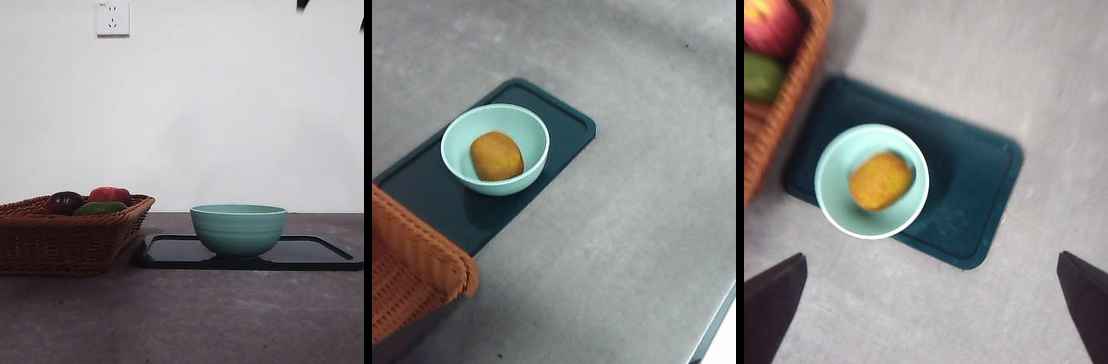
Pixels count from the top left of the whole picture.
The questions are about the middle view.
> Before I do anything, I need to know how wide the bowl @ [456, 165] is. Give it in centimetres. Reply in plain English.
For the bowl @ [456, 165], the width is 12.1 cm.
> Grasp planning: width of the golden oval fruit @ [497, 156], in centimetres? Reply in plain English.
The physical width of the golden oval fruit @ [497, 156] comes out to 5.5 cm.
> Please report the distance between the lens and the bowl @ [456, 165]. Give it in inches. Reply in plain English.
The camera sees the bowl @ [456, 165] at a depth of 19.1 in.
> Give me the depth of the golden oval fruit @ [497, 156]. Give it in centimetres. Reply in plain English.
Relative to the camera, the golden oval fruit @ [497, 156] sits at a depth of 47.2 cm.
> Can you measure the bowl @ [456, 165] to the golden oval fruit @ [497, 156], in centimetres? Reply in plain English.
Between the bowl @ [456, 165] and the golden oval fruit @ [497, 156], the distance is 5.3 cm.
